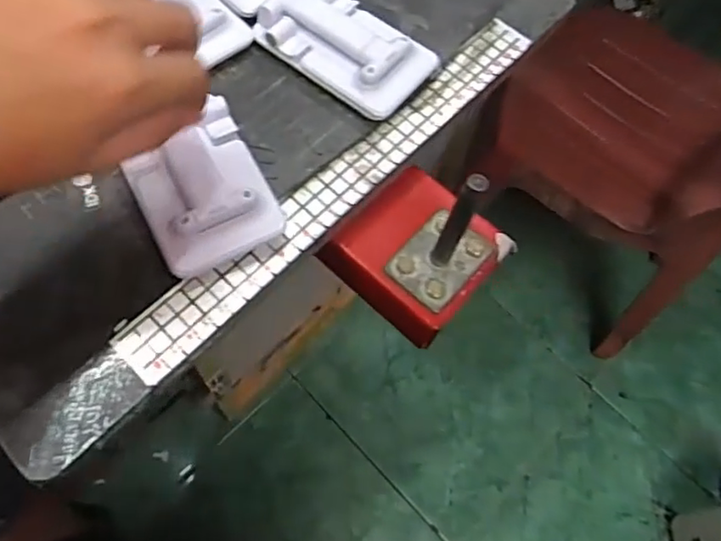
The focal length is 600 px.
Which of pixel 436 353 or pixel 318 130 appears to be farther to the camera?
pixel 436 353

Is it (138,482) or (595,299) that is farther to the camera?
(595,299)

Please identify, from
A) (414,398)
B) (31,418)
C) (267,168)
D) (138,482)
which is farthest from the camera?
(414,398)

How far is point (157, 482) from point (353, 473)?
0.336 m

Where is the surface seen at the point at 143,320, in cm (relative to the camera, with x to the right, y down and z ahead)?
(-11.1, 2.5, 30.3)

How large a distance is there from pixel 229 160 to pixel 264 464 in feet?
2.865

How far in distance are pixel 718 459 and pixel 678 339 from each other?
22.1 centimetres

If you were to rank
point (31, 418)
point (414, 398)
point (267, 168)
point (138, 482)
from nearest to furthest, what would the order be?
point (31, 418), point (267, 168), point (138, 482), point (414, 398)

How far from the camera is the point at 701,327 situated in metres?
1.260

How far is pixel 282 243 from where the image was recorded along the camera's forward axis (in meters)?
0.328

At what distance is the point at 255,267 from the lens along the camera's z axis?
1.050 feet

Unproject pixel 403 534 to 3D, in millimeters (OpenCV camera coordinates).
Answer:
(68, 441, 1066)

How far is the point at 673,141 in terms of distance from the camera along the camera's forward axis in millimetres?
946

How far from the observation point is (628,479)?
112.3cm

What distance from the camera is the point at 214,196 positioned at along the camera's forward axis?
307 mm

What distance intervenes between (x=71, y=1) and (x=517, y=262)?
1107 millimetres

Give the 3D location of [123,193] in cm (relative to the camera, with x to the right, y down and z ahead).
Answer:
(-13.4, -4.4, 32.8)

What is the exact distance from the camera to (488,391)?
1.163 meters

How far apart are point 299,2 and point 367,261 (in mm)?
170

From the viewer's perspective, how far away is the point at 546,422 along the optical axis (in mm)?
1150

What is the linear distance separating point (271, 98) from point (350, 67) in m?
0.053

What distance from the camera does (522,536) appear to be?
1.078 meters
